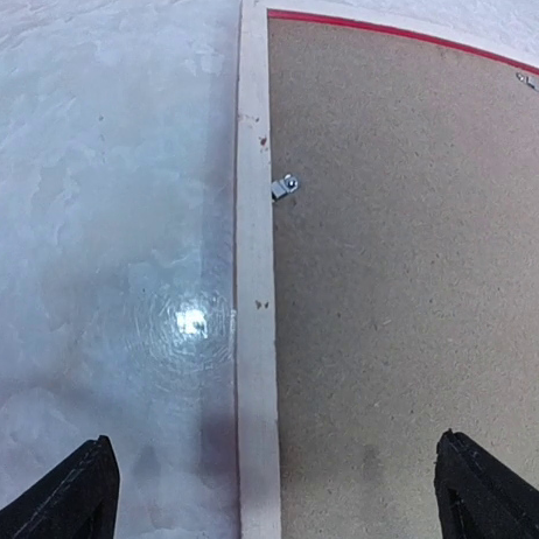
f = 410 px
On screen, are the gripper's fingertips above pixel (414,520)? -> Yes.
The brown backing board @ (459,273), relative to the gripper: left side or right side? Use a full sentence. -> Compared with the jaws, the brown backing board @ (459,273) is off to the right.
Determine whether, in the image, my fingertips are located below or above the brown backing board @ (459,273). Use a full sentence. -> In the image, the fingertips are below the brown backing board @ (459,273).
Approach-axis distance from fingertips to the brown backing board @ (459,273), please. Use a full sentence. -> In the pointing direction, the distance still to close between the jaws and the brown backing board @ (459,273) is 104 millimeters.
